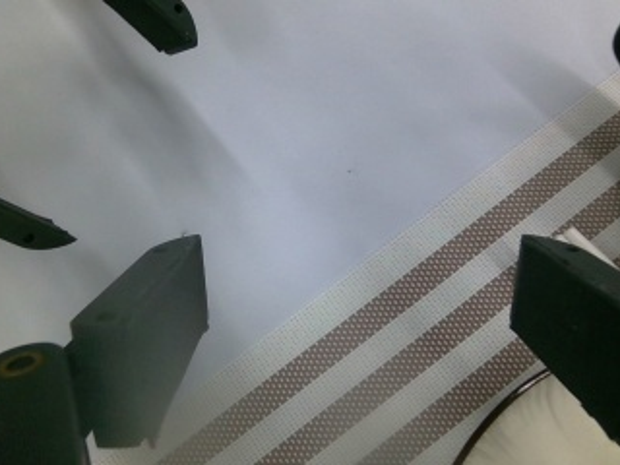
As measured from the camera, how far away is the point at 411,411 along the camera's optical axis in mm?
162

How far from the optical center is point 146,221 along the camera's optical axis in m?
0.189

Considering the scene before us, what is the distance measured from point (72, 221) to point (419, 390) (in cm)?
16.7

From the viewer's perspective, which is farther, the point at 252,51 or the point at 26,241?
the point at 252,51

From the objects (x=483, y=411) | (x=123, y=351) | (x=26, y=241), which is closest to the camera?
(x=123, y=351)

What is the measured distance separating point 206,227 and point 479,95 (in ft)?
0.441

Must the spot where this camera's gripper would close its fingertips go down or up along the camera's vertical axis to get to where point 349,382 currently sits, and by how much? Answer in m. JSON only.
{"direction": "down", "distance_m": 0.053}

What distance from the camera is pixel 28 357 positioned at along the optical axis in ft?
0.208

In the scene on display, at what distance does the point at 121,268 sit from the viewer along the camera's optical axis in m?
0.186

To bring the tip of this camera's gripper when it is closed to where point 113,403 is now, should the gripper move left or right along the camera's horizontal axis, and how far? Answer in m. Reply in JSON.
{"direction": "left", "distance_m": 0.043}

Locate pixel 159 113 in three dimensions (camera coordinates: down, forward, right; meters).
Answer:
(-0.056, 0.199, -0.070)

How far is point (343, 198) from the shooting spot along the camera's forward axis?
0.182 metres

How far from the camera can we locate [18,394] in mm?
56

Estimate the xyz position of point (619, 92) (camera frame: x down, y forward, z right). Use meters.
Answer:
(-0.061, 0.178, 0.135)

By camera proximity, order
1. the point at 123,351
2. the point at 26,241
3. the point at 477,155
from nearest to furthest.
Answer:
1. the point at 123,351
2. the point at 26,241
3. the point at 477,155

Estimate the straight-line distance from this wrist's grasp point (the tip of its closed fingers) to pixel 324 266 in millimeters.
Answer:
66

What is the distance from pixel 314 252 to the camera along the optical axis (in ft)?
0.585

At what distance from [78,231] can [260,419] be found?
115 millimetres

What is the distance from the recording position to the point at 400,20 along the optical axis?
197mm

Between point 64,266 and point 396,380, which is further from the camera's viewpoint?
point 64,266

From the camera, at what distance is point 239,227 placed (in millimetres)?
184

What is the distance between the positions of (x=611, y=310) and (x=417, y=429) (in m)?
0.114

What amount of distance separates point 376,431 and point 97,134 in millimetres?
180

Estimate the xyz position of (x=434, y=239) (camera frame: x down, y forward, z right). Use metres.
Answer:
(0.003, 0.174, 0.052)

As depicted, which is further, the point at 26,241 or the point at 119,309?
the point at 26,241

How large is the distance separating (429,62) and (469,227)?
0.258ft

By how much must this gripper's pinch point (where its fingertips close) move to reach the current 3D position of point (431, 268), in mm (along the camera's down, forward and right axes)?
(8, 59, 37)
